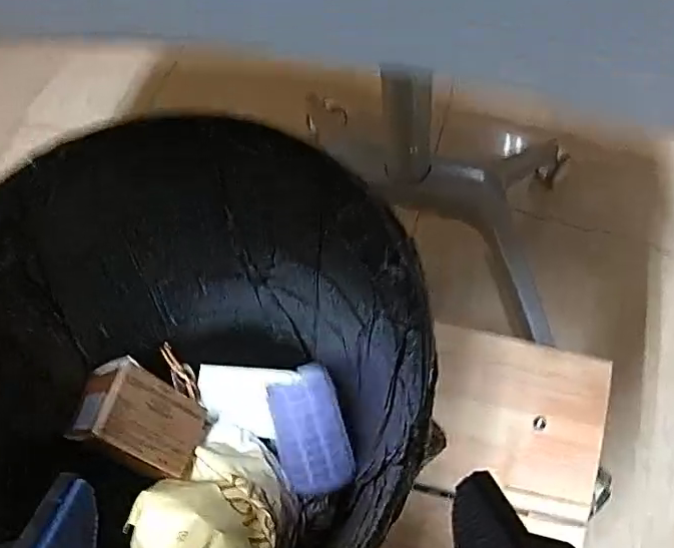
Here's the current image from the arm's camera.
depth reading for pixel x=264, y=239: 29.0cm
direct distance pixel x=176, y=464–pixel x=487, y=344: 23.7cm
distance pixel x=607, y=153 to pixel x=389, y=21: 105.4cm
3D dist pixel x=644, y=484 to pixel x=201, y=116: 79.8cm
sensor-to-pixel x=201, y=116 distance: 25.1cm
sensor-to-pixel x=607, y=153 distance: 101.6cm
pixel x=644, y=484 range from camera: 76.3cm
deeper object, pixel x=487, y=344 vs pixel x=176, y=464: Pixel x=487, y=344
